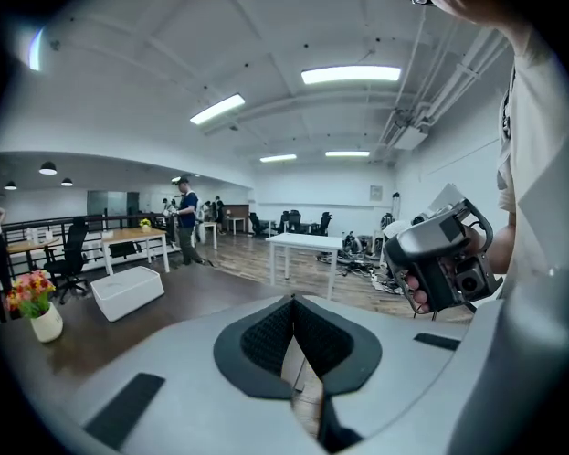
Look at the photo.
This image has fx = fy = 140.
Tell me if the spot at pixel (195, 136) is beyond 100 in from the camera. Yes.
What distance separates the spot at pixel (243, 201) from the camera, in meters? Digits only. 6.16
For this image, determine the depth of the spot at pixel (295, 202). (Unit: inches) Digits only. 224
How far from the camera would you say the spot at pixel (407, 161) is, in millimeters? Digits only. 3047
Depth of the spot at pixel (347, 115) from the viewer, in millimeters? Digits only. 2628
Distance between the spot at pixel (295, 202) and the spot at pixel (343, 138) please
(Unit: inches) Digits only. 118
